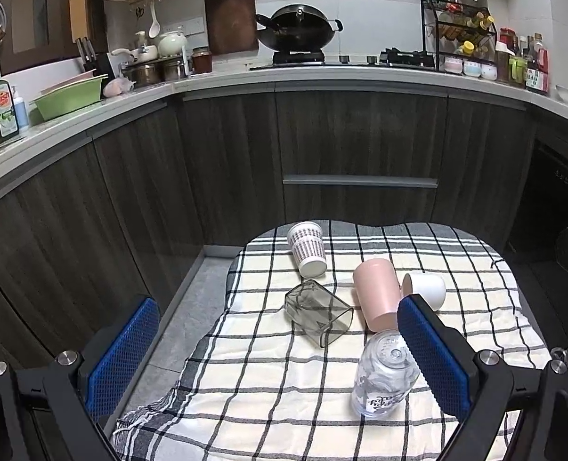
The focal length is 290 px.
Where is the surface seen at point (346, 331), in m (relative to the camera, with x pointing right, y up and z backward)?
(0.099, -0.160, -0.431)

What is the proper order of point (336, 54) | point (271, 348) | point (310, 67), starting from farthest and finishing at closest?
1. point (336, 54)
2. point (310, 67)
3. point (271, 348)

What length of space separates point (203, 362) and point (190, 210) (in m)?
0.850

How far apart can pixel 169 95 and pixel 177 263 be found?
0.635 m

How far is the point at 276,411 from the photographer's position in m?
0.325

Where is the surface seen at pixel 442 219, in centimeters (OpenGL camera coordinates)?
(64.2, 3.6, -104.9)

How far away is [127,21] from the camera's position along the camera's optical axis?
3.648 ft

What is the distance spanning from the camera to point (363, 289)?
1.440 ft

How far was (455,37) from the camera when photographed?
3.234 ft

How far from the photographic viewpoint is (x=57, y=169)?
480mm

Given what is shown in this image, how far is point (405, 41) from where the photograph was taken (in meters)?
1.128

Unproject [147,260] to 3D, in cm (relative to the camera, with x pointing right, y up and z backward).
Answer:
(-44.4, -10.2, -86.6)

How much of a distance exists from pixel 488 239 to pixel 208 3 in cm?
178.7

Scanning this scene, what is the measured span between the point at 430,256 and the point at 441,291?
0.163m

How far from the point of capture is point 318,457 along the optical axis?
266 millimetres

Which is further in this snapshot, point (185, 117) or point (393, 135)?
point (185, 117)

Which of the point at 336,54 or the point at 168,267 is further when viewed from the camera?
the point at 336,54

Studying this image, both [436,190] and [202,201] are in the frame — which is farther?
[202,201]

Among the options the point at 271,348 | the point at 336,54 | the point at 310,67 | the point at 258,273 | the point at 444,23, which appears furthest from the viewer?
the point at 336,54

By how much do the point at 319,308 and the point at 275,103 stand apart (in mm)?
721

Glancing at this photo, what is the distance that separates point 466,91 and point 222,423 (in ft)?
3.580

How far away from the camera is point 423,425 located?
0.278 metres

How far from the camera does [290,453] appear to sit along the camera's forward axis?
273 mm
